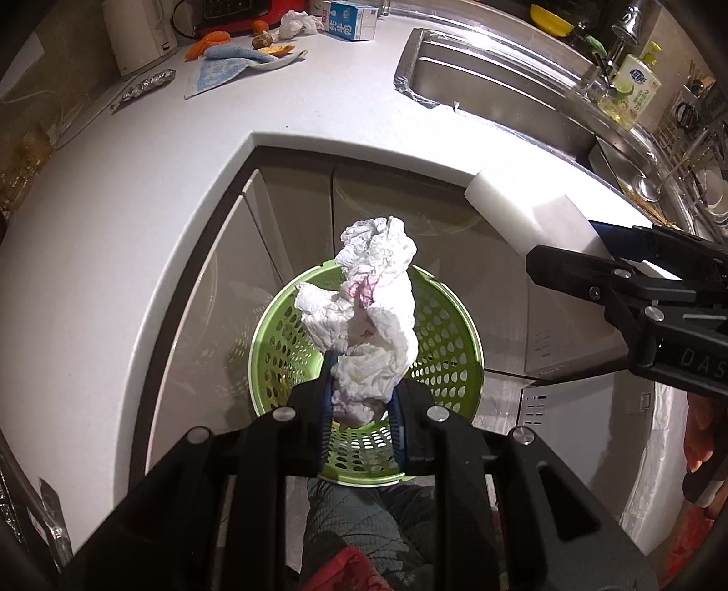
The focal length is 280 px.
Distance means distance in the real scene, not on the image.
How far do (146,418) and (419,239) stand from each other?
337mm

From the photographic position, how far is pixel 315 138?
204 millimetres

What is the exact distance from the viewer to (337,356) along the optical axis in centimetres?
10.9

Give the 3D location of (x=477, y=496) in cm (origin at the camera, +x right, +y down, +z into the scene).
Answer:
(2.5, 4.2, 4.4)

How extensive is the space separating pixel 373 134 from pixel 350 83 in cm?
10.4

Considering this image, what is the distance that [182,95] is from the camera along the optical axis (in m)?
0.239

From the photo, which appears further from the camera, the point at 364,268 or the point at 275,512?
the point at 364,268

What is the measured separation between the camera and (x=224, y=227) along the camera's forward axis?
0.233m

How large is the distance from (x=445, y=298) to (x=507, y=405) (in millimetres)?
905

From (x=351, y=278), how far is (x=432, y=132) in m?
0.178

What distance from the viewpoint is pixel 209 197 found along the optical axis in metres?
0.182

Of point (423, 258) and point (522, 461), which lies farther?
point (423, 258)

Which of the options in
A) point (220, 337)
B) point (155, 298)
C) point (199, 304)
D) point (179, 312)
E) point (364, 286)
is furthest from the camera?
point (220, 337)

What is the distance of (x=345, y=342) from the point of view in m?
0.112

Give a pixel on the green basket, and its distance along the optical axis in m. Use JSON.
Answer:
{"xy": [448, 346], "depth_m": 0.362}

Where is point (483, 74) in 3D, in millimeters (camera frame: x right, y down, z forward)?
(274, -489, 426)

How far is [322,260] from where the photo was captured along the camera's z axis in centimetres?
43.3

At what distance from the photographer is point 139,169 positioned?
0.616ft
